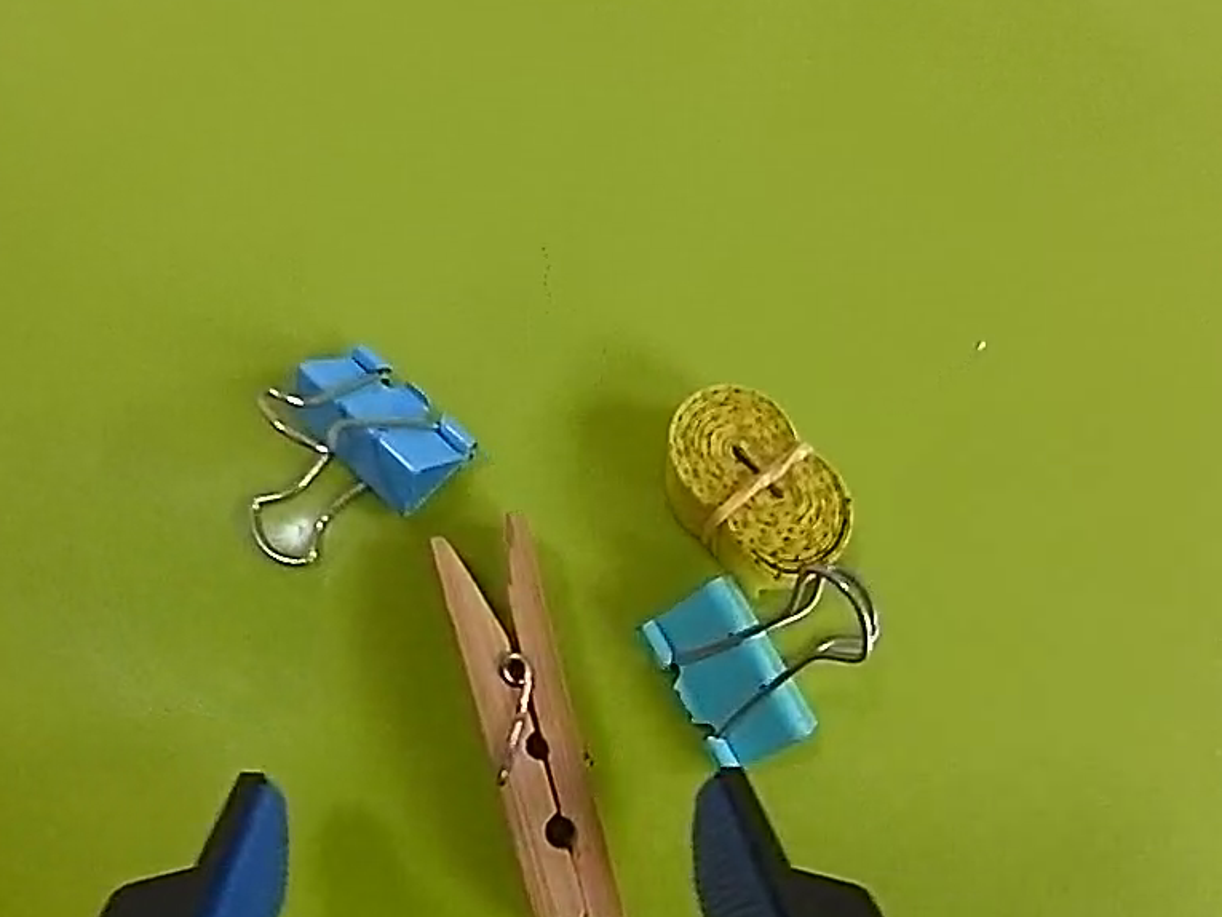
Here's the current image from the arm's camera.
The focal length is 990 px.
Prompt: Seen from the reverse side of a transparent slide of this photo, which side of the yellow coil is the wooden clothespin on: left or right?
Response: Right

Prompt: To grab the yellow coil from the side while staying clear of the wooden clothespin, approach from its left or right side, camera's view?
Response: Right

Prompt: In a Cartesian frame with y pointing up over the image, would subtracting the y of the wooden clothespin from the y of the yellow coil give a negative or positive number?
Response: Positive

